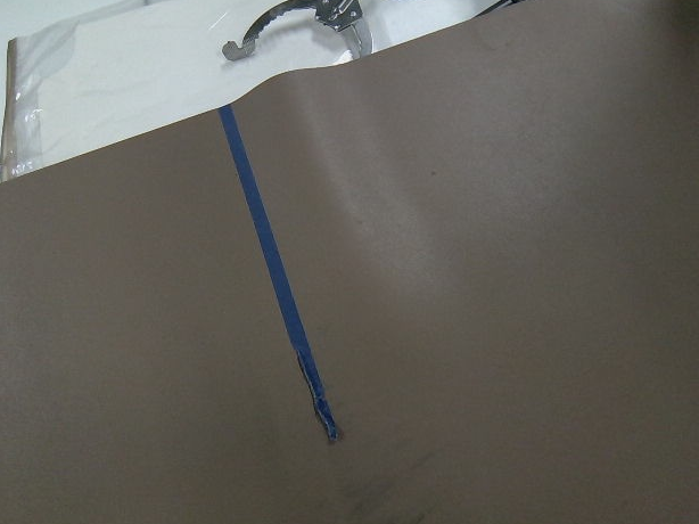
1. For the spot at column 281, row 120 and the spot at column 99, row 466, which is farther from the camera? Return JSON.
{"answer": "spot at column 281, row 120"}
2. Can you tell me whether the spot at column 230, row 112 or the spot at column 607, row 252 is closer to the camera? Return JSON.
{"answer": "spot at column 607, row 252"}
3. I need to know which of the spot at column 54, row 363 and the spot at column 319, row 115 is farther from the camera. Return JSON.
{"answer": "spot at column 319, row 115"}
4. What's the range from the camera to the spot at column 574, row 146 in inches? Return JSON.
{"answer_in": 14.1}
5. Please compute the straight-line distance between the spot at column 54, row 363 and the spot at column 99, row 466. In inches, please. Return JSON.
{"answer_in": 2.9}
